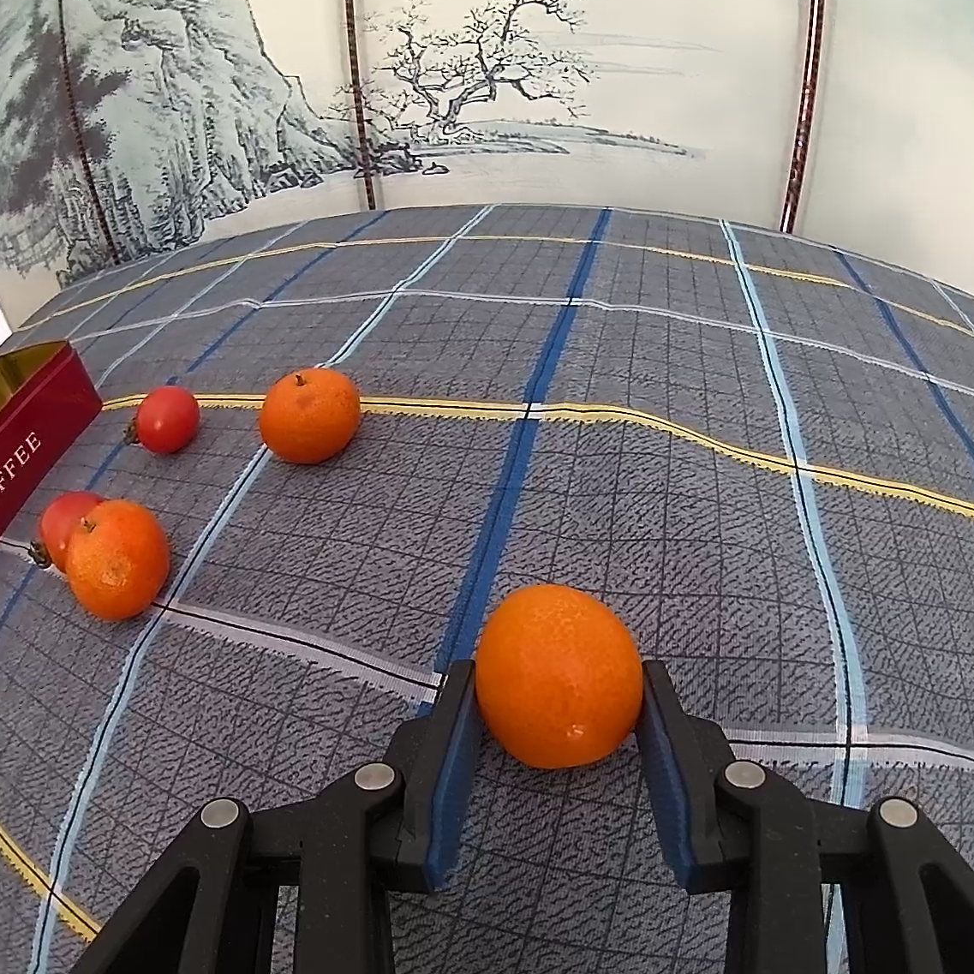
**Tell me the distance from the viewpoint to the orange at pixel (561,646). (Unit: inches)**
About 3.9in

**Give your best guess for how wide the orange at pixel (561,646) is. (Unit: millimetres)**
About 34mm

